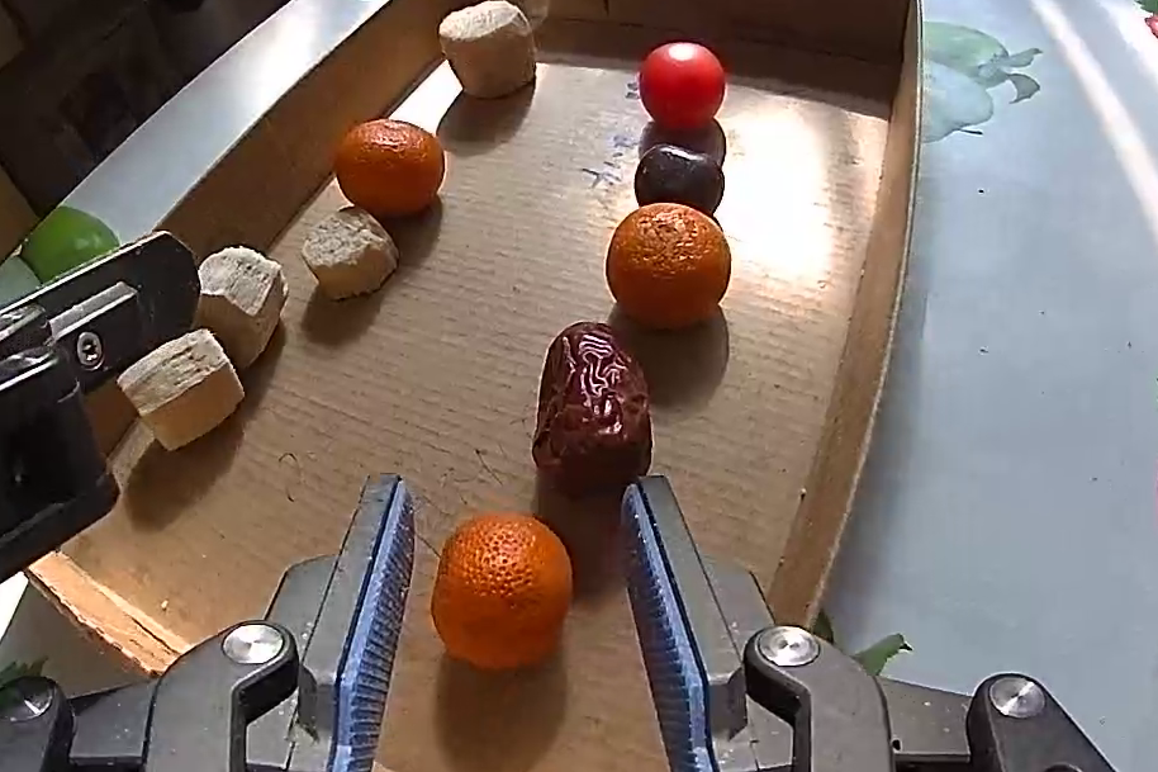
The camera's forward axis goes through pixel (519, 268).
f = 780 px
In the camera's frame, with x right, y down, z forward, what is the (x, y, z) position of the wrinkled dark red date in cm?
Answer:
(1.8, 2.5, 16.5)
